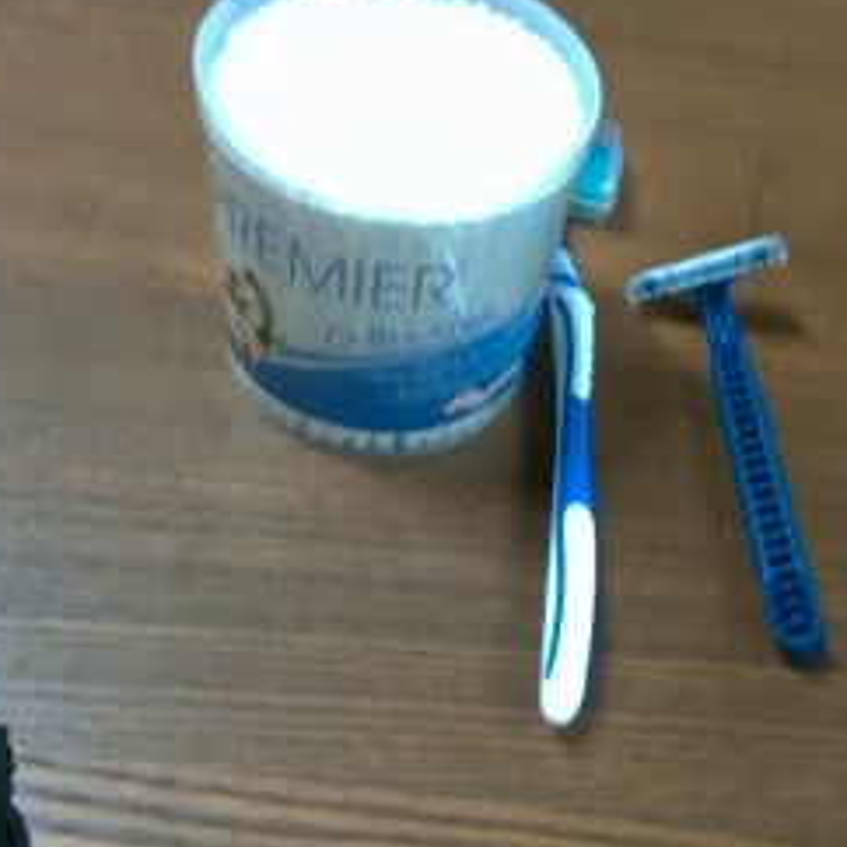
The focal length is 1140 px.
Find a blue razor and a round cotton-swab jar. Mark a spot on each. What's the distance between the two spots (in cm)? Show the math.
Blue razor: at (694, 278), depth ≈ 29.7 cm
Round cotton-swab jar: at (393, 75), depth ≈ 22.4 cm
Gap in the image plane ≈ 7.5 cm
Depth gap = 29.7 − 22.4 = 7.3 cm
Distance = √(gap in the image plane² + depth gap²) = √(7.5² + 7.3²) = 10.5 cm
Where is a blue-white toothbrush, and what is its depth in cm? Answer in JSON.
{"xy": [572, 589], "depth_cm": 23.4}
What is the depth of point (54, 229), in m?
0.288
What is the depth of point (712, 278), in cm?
29.9
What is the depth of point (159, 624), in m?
0.225
